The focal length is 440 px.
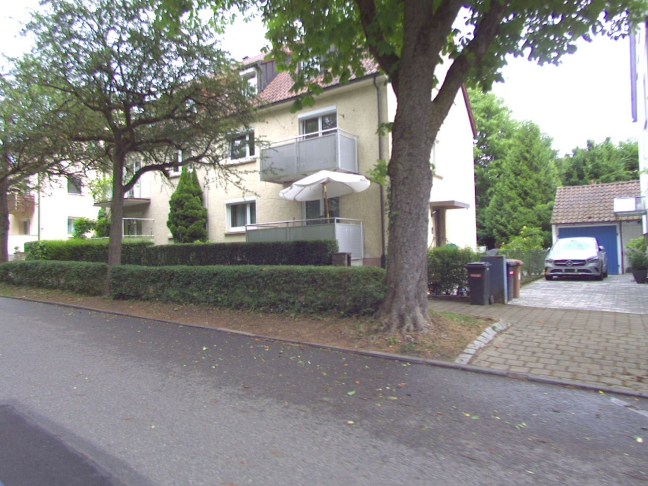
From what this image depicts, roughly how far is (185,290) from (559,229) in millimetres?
17706

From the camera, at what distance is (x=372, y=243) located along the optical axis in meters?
15.1

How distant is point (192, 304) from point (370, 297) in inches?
193

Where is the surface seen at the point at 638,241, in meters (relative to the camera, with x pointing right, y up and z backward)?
(11.42, 0.08, -16.32)

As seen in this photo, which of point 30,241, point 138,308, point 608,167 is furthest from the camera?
point 608,167

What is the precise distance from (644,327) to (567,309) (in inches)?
70.6

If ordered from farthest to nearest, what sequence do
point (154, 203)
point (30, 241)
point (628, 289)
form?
point (30, 241) > point (154, 203) > point (628, 289)

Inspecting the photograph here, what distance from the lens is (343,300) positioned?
779 cm

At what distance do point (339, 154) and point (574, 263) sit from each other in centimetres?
881

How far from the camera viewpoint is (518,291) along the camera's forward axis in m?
10.8

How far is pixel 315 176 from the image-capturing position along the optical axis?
44.9 ft

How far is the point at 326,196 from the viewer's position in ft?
46.6

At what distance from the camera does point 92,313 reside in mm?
10467

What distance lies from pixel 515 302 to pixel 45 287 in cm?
1417

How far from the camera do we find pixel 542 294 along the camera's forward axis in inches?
465

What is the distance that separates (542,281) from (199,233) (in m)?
13.7

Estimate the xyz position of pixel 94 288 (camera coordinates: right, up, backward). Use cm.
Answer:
(-649, -124, -1228)

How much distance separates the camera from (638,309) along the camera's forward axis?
8.95 meters

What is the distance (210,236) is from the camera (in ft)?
64.5

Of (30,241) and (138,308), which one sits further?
(30,241)

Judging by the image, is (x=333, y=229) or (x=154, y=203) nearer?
(x=333, y=229)

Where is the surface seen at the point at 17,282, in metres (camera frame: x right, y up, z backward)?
(-10.99, -1.37, -15.51)

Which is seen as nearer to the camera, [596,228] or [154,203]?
[596,228]
